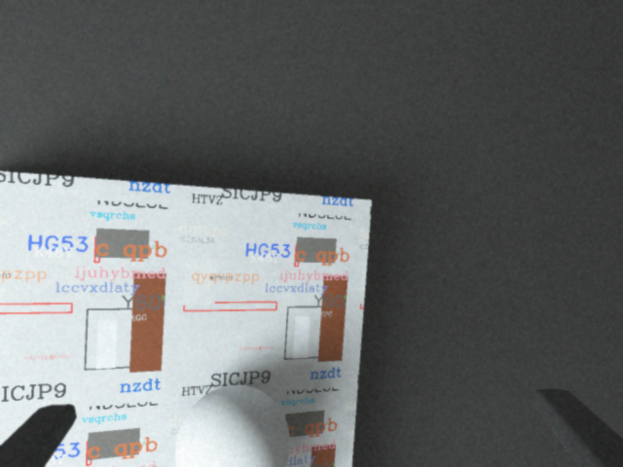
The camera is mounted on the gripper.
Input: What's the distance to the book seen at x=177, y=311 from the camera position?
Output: 5.5 in from the camera.
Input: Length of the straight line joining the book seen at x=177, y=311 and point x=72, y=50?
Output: Looks like 3.7 in.
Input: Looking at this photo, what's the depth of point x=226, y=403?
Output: Looks like 4.9 in.
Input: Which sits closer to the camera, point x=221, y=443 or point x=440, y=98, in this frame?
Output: Point x=221, y=443 is nearer the lens.
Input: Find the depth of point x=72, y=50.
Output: 5.8 in.
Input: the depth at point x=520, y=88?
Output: Roughly 8.3 in.
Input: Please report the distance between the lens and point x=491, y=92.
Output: Close to 8.1 in.
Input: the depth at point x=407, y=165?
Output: Depth: 7.6 in.
